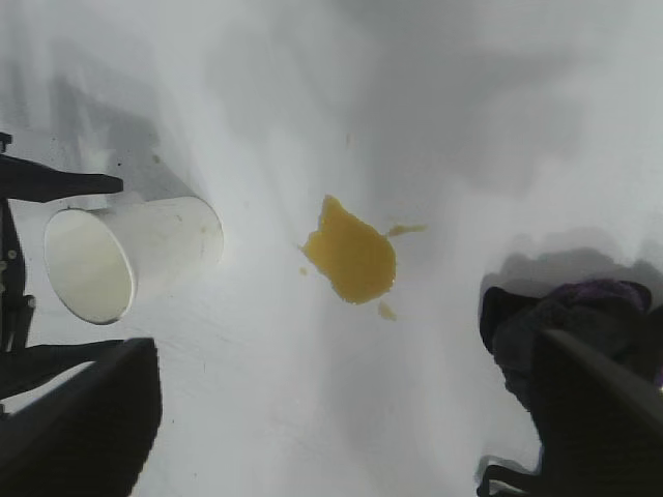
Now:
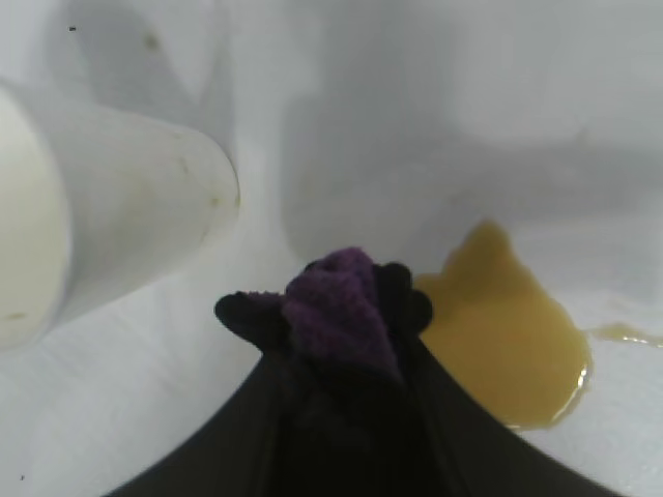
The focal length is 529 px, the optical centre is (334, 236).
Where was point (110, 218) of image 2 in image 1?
[143, 250]
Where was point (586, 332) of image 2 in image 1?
[385, 235]
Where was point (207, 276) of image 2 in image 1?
[219, 270]
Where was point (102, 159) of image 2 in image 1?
[133, 227]
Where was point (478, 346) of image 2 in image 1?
[345, 261]
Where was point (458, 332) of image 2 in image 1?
[335, 257]
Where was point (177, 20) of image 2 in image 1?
[164, 144]
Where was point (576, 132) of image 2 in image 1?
[345, 139]
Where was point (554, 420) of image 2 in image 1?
[390, 286]
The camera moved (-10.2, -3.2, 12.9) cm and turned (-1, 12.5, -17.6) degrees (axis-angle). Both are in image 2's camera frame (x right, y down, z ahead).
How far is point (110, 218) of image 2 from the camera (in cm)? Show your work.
Match in image 1: (143, 250)
Lens distortion: small
Without the rotation = (143, 250) rotated by (1, -12.5, 17.6) degrees = (8, 158)
Shift in x = 8 - 110 = -102 px
Pixels from centre = 8 - 334 = -326 px
Depth = (focal length * move right - pixels from centre * move ahead) / shift = (529 * (-10.2) - (-326) * 12.9) / (-102) = (-5395.8 - (-4205.4)) / (-102) = -1190.4 / (-102) = 11.7 cm
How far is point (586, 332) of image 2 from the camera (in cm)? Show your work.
Match in image 1: (385, 235)
Lens distortion: small
Without the rotation = (385, 235) rotated by (1, -12.5, 17.6) degrees = (270, 224)
Shift in x = 270 - 586 = -316 px
Pixels from centre = 270 - 334 = -64 px
Depth = (focal length * move right - pixels from centre * move ahead) / shift = (529 * (-10.2) - (-64) * 12.9) / (-316) = (-5395.8 - (-825.6)) / (-316) = -4570.2 / (-316) = 14.5 cm
